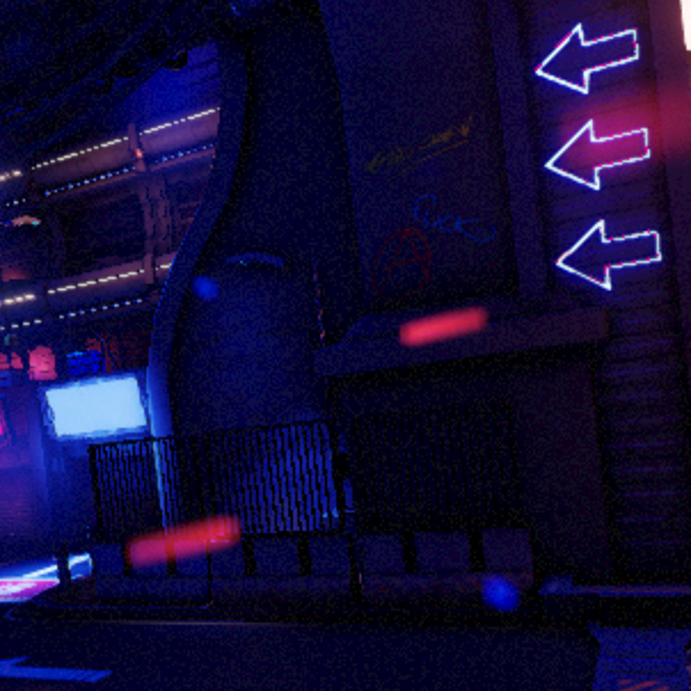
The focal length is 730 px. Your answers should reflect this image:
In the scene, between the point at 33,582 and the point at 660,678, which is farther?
the point at 33,582

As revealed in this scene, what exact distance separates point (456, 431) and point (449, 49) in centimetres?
594

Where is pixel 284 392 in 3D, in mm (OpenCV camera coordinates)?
(-1352, 1112, 16168)

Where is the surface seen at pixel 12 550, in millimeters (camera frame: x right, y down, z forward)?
(-10087, 6267, 21444)

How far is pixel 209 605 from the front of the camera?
1159 centimetres

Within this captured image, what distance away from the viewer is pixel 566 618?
364 inches

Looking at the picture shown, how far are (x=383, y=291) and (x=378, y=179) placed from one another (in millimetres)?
1823

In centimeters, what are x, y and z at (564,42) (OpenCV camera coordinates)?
(318, -434, 1126)

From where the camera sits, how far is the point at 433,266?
11.9m

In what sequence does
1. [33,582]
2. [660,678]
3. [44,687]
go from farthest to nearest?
[33,582], [44,687], [660,678]

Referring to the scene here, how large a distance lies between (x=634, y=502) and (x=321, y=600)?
4882 millimetres

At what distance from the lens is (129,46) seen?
45.4 feet

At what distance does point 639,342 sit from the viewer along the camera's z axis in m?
10.6

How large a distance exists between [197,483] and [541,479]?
5.57 m

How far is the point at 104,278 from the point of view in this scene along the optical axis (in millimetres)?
26707

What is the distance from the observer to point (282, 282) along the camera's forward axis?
1628 centimetres

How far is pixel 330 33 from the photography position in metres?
12.4

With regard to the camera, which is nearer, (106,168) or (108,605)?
(108,605)

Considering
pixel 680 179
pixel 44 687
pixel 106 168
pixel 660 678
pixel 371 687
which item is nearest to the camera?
pixel 660 678

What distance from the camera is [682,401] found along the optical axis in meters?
10.4

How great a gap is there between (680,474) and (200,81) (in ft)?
72.6

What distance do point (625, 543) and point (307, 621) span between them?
4846mm

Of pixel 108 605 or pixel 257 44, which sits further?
pixel 257 44
